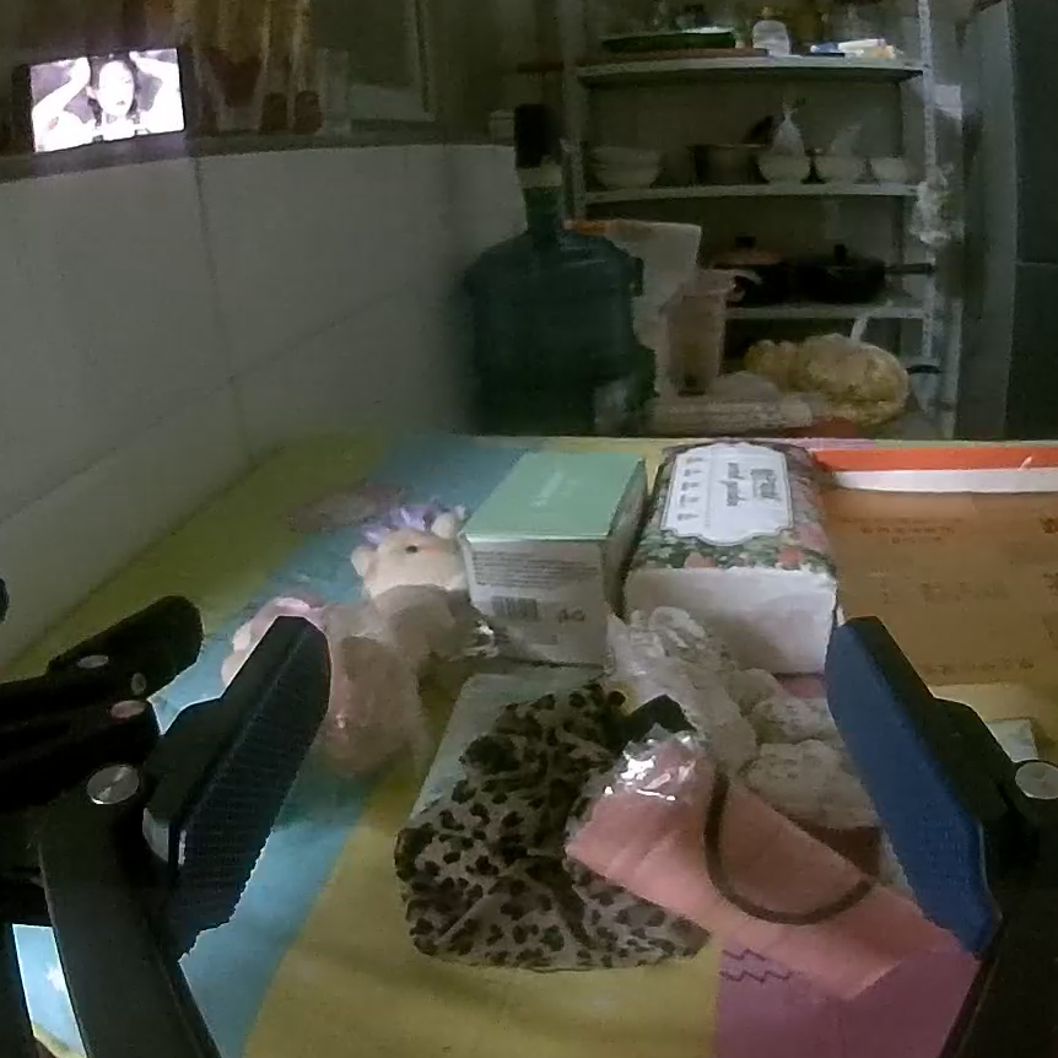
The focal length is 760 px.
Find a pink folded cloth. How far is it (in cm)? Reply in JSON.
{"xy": [760, 873], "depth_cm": 16.0}
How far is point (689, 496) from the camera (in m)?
0.345
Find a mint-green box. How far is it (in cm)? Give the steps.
Location: (551, 554)
Edge pixels: (464, 528), (605, 563)
Apparent size = √((605 - 464)² + (563 - 528)²) = 145 px
Real size ≈ 6.2 cm
Distance = focal length × real size / apparent size = 760 × 6.2 / 145 = 32.5 cm
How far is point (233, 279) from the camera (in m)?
0.579
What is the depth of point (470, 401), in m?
1.189
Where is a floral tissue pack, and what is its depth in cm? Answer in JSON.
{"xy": [735, 554], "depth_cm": 29.5}
